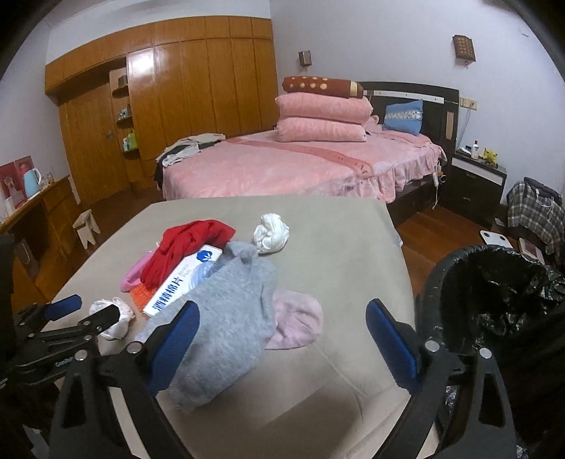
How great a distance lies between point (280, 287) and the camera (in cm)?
24.2

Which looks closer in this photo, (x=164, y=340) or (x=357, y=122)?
(x=164, y=340)

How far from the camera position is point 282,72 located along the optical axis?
2.768 meters

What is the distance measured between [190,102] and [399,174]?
2884 mm

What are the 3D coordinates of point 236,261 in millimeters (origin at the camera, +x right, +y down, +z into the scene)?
(-43, 18, 200)

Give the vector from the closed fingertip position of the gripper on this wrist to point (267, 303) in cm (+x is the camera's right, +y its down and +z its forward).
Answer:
(-1.4, 1.3, 4.0)

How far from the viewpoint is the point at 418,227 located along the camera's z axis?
1209 mm

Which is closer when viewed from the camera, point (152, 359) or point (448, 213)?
point (152, 359)

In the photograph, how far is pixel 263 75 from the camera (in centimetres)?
278.9

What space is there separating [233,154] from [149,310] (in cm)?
114.5

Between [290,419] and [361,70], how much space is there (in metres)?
2.787

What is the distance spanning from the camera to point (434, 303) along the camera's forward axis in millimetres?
174

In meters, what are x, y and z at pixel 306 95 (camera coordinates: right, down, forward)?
(0.150, -0.930, 1.160)

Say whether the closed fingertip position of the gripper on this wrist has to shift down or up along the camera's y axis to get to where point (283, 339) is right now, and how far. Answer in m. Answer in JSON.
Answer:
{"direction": "down", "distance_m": 0.051}

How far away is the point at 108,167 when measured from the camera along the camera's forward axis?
8.095ft

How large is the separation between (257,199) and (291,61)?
3383 mm

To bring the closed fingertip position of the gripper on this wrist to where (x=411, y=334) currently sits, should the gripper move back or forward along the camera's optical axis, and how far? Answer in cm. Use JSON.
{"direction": "back", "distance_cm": 5.6}

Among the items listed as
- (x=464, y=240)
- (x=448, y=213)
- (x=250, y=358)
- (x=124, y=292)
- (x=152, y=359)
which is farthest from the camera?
(x=448, y=213)

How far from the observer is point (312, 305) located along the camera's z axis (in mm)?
192

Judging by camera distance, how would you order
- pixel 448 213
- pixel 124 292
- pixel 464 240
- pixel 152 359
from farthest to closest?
pixel 448 213 → pixel 464 240 → pixel 124 292 → pixel 152 359

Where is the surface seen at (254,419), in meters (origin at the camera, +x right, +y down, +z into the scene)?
(-0.022, 0.136, 0.123)

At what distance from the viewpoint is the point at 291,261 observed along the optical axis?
0.281m

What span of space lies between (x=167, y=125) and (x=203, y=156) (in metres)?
1.906

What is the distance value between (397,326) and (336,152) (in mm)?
1087

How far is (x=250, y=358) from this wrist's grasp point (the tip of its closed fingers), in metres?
0.056

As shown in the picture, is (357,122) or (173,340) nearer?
(173,340)

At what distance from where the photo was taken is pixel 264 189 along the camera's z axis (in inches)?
26.16
